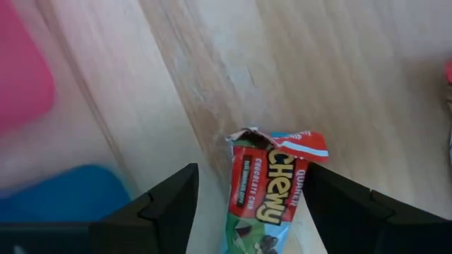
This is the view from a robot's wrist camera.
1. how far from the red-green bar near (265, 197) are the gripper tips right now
2.6 cm
